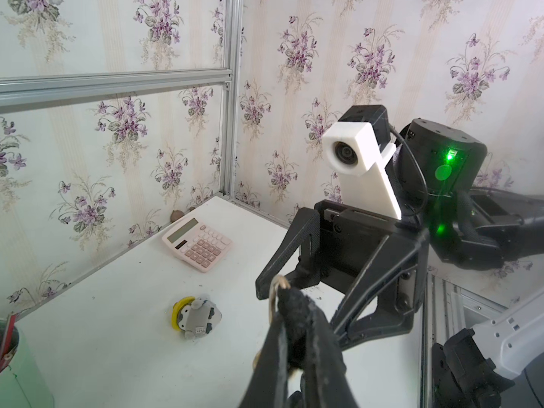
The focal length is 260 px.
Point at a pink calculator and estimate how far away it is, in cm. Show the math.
Position in the image: (196, 243)
Edge pixels: (171, 227), (219, 259)
Apparent span = sqrt((219 - 171)**2 + (259 - 227)**2) = 58 px
Real span ~ 15.0 cm
Distance from the camera = focal length * real span / apparent span = 260 * 15.0 / 58 = 67.2 cm
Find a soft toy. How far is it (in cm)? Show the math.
Position in the image: (196, 314)
Edge pixels: (179, 300), (209, 332)
Apparent span = sqrt((209 - 179)**2 + (332 - 300)**2) = 44 px
Real span ~ 8.3 cm
Distance from the camera = focal length * real span / apparent span = 260 * 8.3 / 44 = 49.0 cm
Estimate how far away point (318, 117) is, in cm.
77.4
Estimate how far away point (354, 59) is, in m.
0.685
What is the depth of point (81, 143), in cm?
51.8
